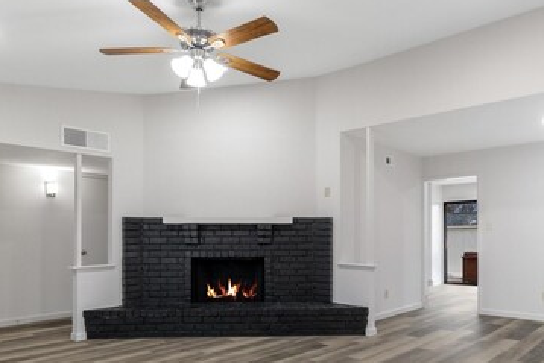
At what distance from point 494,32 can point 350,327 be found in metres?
3.19

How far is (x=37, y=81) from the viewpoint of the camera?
4.74 m

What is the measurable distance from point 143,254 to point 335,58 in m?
3.16

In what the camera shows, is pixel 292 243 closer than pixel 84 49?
No

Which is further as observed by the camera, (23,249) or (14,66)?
(23,249)

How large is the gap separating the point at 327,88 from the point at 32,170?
4157 mm

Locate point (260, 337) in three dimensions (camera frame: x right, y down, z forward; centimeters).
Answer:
(-12, 173, 448)

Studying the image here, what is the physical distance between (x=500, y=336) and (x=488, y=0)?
3.32 meters

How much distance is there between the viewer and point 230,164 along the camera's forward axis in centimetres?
538

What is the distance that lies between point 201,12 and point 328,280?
315 centimetres

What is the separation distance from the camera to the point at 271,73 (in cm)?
363

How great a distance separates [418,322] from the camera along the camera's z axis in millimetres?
5063

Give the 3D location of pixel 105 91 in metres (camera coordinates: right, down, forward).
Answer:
(-1.97, -1.03, 5.29)

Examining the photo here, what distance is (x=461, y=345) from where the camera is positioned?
4.00 meters

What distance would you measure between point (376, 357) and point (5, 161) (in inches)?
206

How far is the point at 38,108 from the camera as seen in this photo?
4828mm

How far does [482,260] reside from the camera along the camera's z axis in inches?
226

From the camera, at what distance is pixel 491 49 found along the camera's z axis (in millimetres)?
3842

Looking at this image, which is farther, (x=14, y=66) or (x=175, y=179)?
(x=175, y=179)

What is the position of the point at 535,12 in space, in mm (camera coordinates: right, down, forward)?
(2183, -1371, 3604)

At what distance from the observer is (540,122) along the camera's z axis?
4.44 meters
